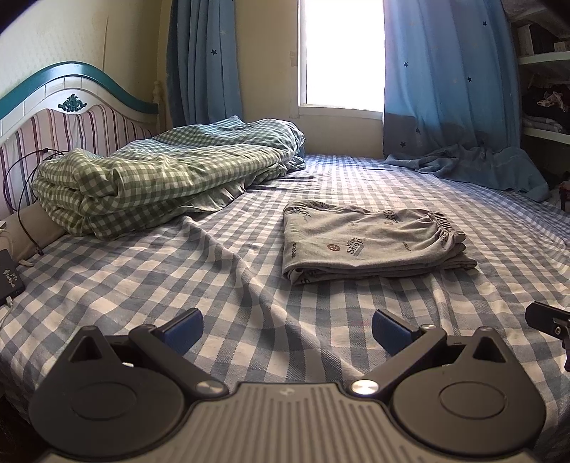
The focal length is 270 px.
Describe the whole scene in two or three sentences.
A black gripper is held over a bed covered with a checked sheet, where a grey-brown cloth lies loosely folded in the middle. A bunched green and white checked quilt rests to the left, near a curved headboard with teal trim. Behind the bed is a bright window with blue curtains, and shelves holding various items stand on the right.
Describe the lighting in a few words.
Bright daylight from an overexposed window.
What's the camera depth reading for the spot at (490, 117)? Measure in millimetres. No need to be exact. Say it as you would aloud.
One thousand one hundred thirteen millimetres
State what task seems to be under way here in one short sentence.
The gripper seems to be folding or tidying cloth on a bed.
The blue checked bed sheet at (178, 281) is how far from the camera? Measure in millimetres. No need to be exact. Say it as you would aloud.
Two hundred ninety-eight millimetres
depth of the spot at (426, 261)
Measure in millimetres. No need to be exact. Say it as you would aloud.
Two hundred ninety-five millimetres
